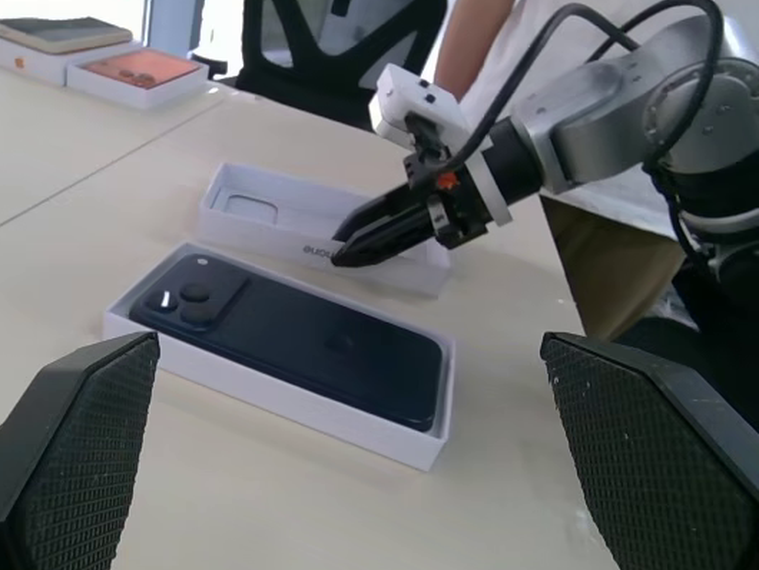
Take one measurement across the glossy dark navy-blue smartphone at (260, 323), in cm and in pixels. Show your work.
True size ≈ 15.3 cm
Opposite edges: (154, 284), (438, 390)
Apparent size = sqrt((438 - 154)^2 + (390 - 284)^2) = 303 px
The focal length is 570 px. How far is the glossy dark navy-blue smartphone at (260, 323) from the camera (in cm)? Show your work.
Depth = focal length * true size / apparent size = 570 * 15.3 / 303 = 28.8 cm
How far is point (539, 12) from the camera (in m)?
0.761
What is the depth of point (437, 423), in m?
0.265
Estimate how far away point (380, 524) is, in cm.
23.1
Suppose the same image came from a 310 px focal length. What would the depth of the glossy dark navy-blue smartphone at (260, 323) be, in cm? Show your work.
Depth = focal length * true size / apparent size = 310 * 15.3 / 303 = 15.7 cm
